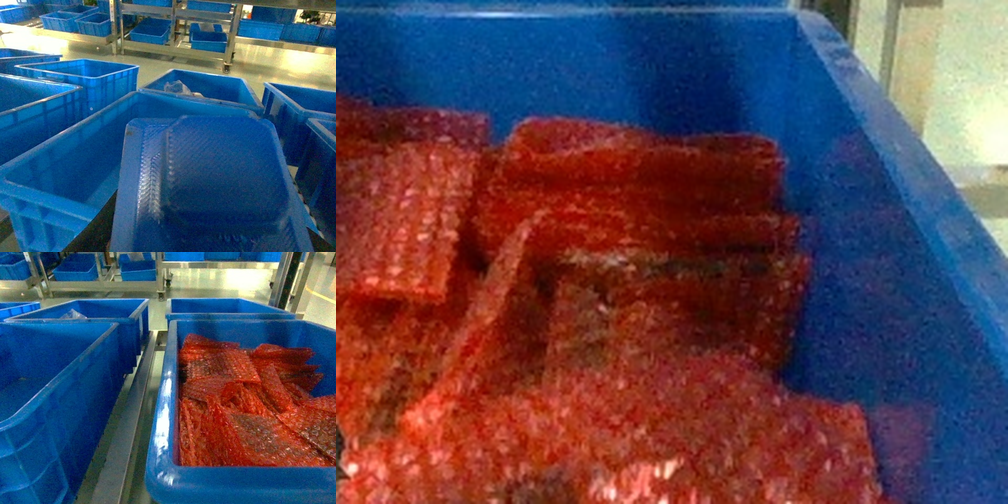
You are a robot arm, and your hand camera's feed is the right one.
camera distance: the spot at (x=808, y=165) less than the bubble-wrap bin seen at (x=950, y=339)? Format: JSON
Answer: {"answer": false}
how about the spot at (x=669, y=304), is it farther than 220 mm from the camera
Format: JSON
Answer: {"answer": true}
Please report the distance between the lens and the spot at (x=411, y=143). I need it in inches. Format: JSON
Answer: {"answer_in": 20.3}
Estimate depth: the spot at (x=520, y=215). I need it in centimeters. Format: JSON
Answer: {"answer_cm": 45.6}
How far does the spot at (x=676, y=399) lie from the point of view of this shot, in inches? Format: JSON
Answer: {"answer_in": 11.9}
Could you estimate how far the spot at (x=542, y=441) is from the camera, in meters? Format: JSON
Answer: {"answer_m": 0.291}
